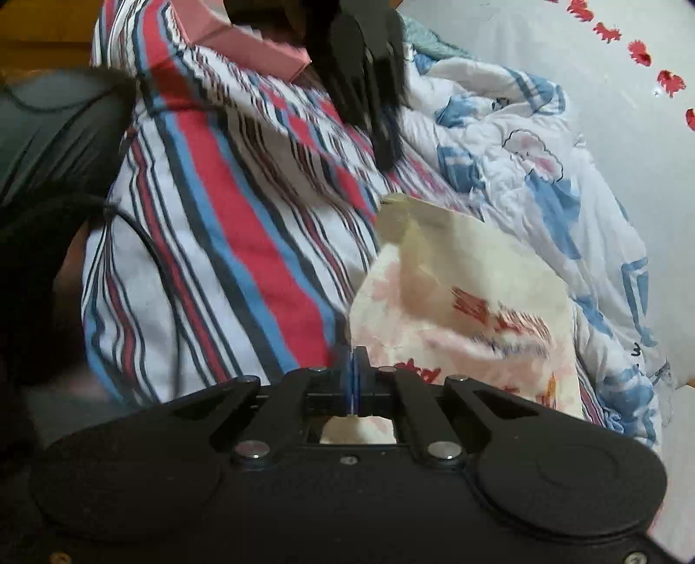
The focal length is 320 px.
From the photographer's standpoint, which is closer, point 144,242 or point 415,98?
point 144,242

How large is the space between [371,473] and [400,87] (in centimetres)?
26.5

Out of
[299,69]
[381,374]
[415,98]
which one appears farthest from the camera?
[415,98]

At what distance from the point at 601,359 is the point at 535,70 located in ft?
4.08

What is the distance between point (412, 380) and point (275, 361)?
8.9cm

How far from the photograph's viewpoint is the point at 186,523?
0.111 ft

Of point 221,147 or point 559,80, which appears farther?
point 559,80

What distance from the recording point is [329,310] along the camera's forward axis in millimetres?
195

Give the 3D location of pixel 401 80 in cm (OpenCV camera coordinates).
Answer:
(4.3, -16.7, 22.8)

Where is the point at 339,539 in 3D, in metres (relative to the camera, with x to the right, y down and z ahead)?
(-0.001, 0.037, 0.036)

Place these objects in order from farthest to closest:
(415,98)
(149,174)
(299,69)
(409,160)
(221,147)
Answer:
(415,98) > (409,160) > (299,69) > (221,147) > (149,174)

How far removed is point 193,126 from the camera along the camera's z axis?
0.713 ft

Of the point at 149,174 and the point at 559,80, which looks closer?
the point at 149,174

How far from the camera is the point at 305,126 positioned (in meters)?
0.37

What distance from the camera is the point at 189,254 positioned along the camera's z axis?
16.8 centimetres

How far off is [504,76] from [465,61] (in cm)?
11.8

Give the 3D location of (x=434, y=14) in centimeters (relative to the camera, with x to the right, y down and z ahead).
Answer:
(45.1, -141.9, 123.0)

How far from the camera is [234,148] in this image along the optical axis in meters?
0.23

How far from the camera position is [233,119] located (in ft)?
0.83

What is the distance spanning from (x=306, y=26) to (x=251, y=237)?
0.15 m

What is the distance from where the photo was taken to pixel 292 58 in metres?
0.46

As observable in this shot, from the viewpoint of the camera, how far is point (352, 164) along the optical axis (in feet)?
1.26

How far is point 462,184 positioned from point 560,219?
0.854 feet
